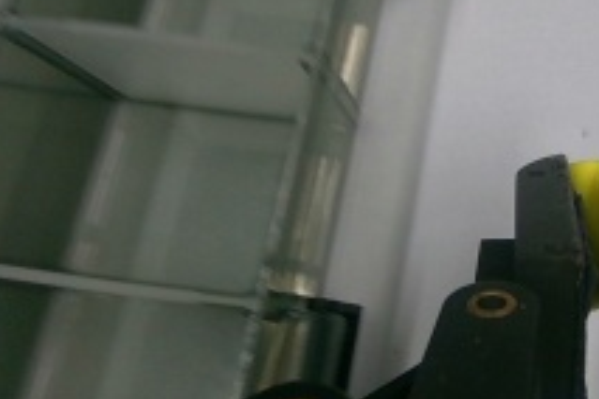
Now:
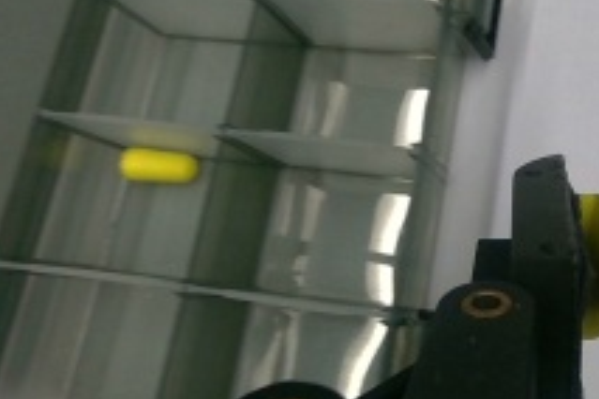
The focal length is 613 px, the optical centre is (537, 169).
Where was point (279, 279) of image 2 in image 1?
[102, 251]
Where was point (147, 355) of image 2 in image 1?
out of view
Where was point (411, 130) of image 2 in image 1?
hidden
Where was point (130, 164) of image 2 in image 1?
out of view
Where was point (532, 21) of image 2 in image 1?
out of view
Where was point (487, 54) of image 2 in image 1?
out of view
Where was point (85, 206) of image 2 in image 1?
out of view
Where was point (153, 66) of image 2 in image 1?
out of view
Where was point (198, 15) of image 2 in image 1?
out of view
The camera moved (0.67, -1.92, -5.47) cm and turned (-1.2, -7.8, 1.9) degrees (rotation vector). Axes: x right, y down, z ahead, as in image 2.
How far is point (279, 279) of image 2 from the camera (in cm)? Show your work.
In image 1: (102, 251)
Lens distortion: small
Without the rotation = (102, 251) rotated by (1.2, 7.8, -1.9) degrees = (220, 244)
Shift in x = 220 - 279 = -59 px
Pixels from centre = 220 - 537 = -317 px
Depth = (focal length * move right - pixels from centre * move ahead) / shift = (613 * 0.67 - (-317) * (-5.47)) / (-59) = (410.71 - 1733.99) / (-59) = -1323.28 / (-59) = 22.4 cm
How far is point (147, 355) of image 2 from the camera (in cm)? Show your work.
In image 1: out of view, so can't triangulate
Estimated depth ≈ 21.8 cm
